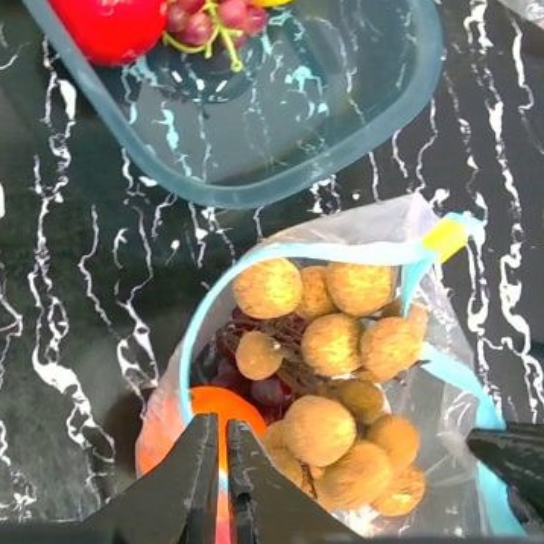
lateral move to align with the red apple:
7.0 centimeters to the left
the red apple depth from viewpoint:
35.4 centimeters
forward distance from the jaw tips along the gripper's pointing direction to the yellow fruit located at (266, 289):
8.9 centimeters
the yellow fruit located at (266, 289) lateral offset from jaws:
1.6 centimeters to the right
